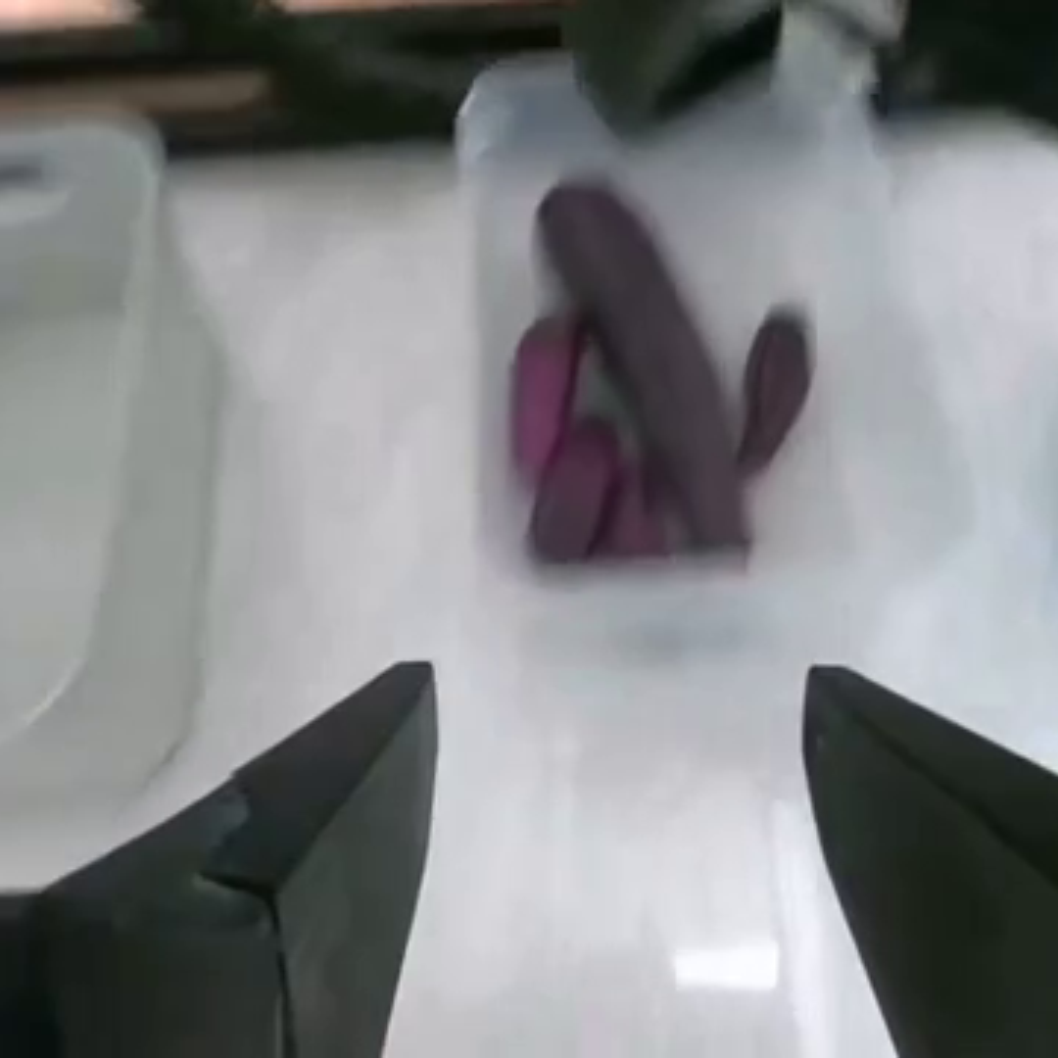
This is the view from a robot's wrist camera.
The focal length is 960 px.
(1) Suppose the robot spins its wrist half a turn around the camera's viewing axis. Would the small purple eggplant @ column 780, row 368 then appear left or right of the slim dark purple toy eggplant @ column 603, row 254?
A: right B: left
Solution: B
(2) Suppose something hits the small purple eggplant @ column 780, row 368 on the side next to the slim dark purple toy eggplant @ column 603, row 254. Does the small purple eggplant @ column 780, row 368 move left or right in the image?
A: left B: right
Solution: B
